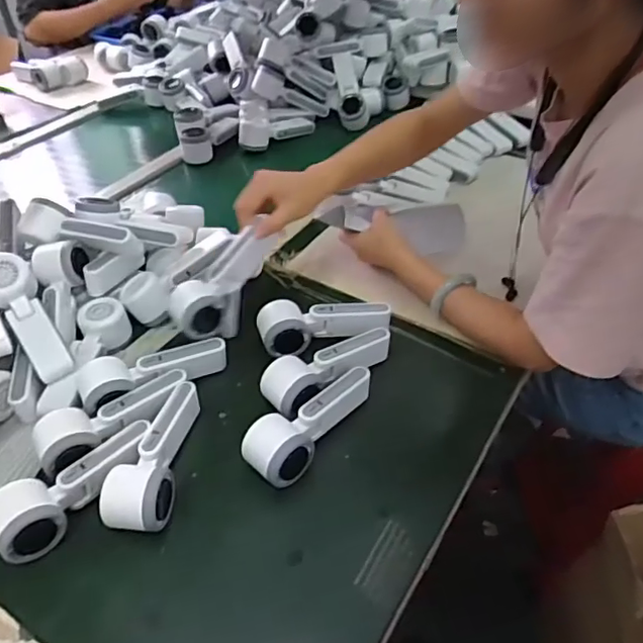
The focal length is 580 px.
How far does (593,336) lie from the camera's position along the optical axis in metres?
0.57

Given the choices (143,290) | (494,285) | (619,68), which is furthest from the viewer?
(494,285)

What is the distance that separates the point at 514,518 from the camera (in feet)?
4.11

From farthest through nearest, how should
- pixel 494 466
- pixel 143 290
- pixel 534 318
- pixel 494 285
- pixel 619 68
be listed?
1. pixel 494 466
2. pixel 494 285
3. pixel 143 290
4. pixel 534 318
5. pixel 619 68

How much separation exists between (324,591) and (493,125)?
2.988 ft

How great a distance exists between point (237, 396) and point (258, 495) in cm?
13.6

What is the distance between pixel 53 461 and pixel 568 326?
533mm

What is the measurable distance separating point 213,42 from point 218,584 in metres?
1.16

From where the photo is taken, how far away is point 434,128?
0.76m

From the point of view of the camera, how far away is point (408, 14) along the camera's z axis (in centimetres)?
122.5

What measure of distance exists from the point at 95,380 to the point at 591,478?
0.73 metres

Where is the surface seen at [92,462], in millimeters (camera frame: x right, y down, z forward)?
(-224, 138, 563)

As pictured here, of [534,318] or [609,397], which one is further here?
[609,397]

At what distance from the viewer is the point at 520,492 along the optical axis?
122.2 centimetres

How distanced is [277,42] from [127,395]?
2.948ft

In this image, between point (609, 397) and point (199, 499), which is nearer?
point (199, 499)

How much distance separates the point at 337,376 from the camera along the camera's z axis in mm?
670

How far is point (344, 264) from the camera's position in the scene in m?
0.84

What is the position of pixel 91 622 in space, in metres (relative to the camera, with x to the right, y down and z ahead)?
(-0.199, 0.261, 0.499)

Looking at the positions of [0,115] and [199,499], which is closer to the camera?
[199,499]

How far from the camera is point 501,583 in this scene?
1228 millimetres

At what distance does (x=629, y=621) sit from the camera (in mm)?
657

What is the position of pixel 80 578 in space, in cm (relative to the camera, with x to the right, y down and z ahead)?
(-22.1, 23.6, 52.8)
